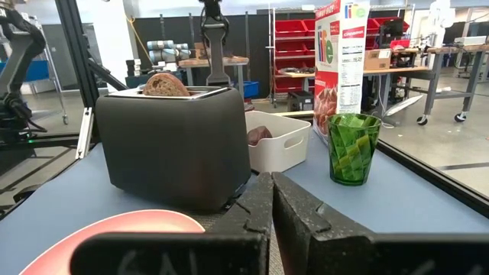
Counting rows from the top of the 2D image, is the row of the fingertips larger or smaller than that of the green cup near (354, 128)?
larger
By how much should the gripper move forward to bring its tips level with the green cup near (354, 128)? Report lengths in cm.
roughly 27.4 cm
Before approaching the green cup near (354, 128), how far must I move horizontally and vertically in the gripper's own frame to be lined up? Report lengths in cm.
16.1 cm right, then 6.6 cm down
